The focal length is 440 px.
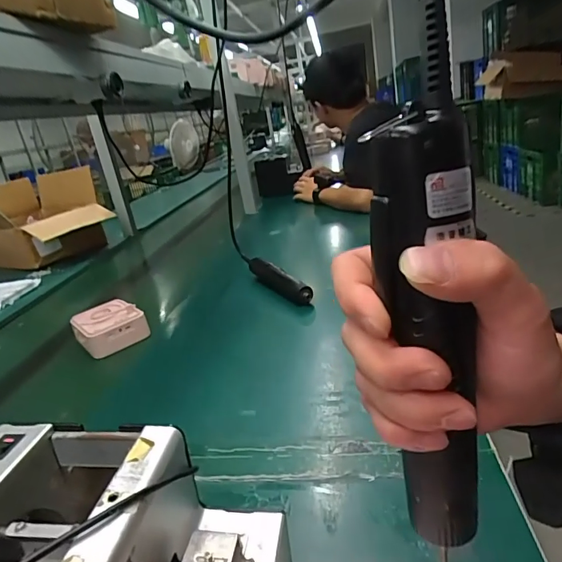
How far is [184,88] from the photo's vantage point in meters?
0.966

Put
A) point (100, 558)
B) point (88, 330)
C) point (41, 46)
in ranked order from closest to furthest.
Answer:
point (100, 558) → point (41, 46) → point (88, 330)

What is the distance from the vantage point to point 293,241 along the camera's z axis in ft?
4.176

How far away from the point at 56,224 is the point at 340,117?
0.909 m

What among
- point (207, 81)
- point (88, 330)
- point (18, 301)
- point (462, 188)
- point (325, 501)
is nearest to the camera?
point (462, 188)

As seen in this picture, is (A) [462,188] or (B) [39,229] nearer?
(A) [462,188]

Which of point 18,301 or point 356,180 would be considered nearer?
point 18,301

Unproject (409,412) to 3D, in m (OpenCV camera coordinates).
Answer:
(0.054, 0.055, 0.185)

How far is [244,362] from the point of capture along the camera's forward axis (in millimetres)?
766

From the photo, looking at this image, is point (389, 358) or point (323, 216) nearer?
point (389, 358)

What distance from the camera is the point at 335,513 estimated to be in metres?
0.360

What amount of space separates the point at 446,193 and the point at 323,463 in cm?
32.0

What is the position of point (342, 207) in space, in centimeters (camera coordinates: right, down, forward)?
(18.4, -22.0, 130.9)

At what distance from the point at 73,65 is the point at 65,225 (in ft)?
2.536

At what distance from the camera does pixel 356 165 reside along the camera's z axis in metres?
1.336

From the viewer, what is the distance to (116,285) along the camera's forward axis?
3.989 feet

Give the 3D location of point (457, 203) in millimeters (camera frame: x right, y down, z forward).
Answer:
(66, -29, 165)

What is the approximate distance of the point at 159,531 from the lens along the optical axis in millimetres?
262

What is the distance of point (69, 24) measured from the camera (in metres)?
0.564

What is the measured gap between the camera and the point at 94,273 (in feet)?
3.874

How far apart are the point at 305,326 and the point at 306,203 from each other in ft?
2.658

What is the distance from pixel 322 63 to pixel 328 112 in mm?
176

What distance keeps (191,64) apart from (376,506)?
3.680ft
